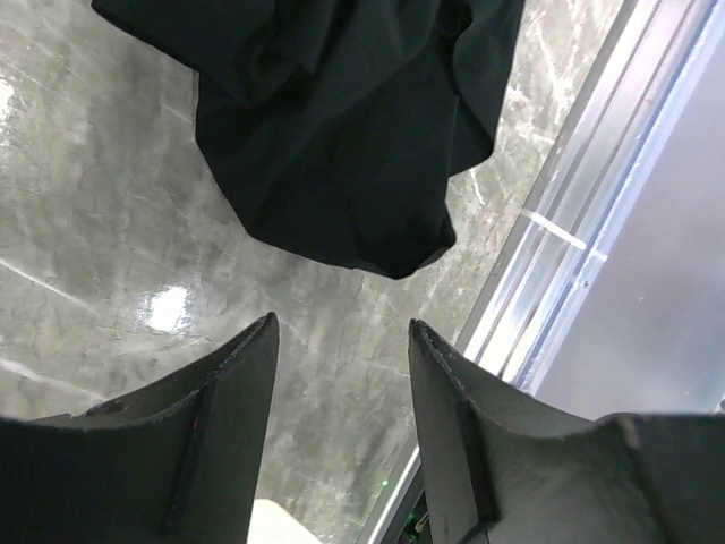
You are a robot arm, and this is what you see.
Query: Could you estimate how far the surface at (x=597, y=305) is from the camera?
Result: 12.7in
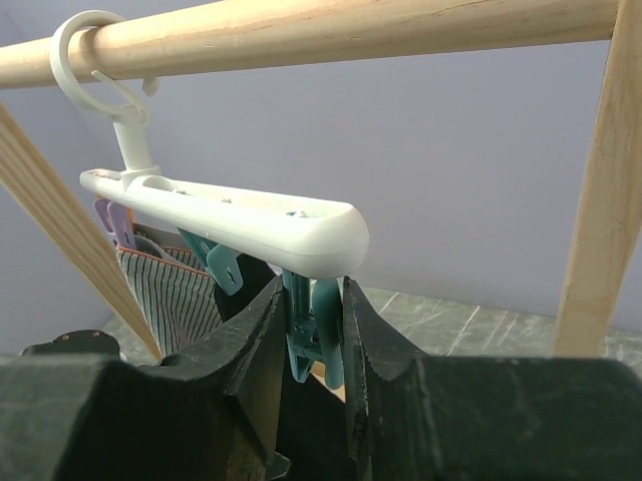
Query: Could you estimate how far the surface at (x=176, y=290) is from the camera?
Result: 14.6in
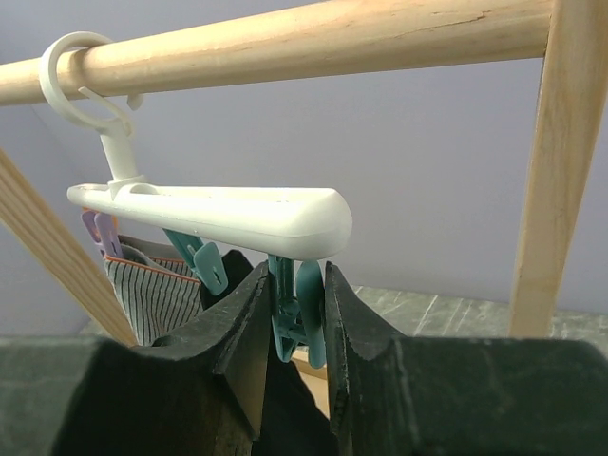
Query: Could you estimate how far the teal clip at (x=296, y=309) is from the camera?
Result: 5.5in
